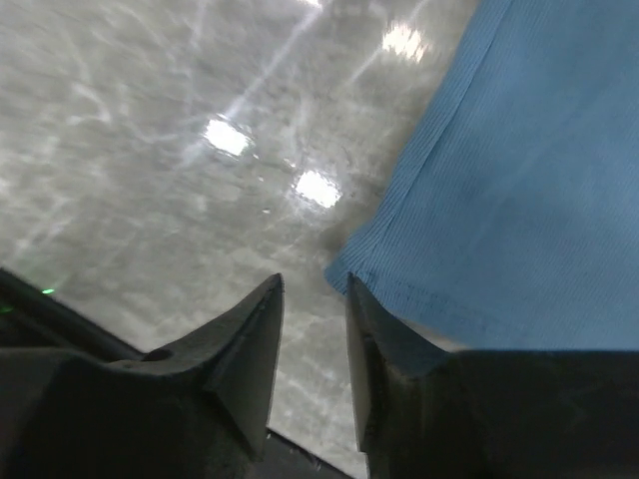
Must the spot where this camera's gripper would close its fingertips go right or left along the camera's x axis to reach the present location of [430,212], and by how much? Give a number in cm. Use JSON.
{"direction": "right", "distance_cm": 5.2}

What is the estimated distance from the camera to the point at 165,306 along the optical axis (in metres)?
0.220

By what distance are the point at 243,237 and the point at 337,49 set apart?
0.098 meters

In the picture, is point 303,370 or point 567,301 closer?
point 567,301

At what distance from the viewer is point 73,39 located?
0.611 ft

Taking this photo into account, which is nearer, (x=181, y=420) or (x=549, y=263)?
(x=181, y=420)

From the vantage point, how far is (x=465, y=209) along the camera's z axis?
0.567ft

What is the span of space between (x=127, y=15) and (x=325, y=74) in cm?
9.7

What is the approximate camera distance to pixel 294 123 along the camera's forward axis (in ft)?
0.579

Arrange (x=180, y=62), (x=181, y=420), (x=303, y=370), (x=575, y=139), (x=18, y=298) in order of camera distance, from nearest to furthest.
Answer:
(x=181, y=420) → (x=575, y=139) → (x=180, y=62) → (x=303, y=370) → (x=18, y=298)

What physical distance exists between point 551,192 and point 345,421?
0.157 m

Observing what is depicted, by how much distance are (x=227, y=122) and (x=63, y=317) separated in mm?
161

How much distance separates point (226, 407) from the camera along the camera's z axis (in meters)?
0.066

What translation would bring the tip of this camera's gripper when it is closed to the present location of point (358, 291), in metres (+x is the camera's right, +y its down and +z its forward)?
(0.015, -0.001, -0.024)

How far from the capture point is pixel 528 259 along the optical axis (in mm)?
173

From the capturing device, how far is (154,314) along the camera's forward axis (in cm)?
22.3

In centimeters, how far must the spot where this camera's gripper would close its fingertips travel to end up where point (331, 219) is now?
4.6

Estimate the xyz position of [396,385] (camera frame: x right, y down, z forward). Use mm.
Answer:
(8, 16, 43)

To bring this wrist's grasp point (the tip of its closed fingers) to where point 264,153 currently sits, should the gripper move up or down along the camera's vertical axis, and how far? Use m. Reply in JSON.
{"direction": "up", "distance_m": 0.058}

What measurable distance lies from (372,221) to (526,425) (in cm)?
15.4

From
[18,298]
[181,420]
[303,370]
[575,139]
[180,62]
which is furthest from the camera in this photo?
[18,298]

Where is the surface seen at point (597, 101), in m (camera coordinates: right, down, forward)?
(0.104, -0.053, 0.150)

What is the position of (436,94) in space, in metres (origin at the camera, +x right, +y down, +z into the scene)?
(0.045, -0.059, 0.161)

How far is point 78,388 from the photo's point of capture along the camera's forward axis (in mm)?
34

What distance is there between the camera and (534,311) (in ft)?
0.589

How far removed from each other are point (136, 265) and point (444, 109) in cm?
17.7

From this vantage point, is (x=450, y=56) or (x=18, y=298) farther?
(x=18, y=298)
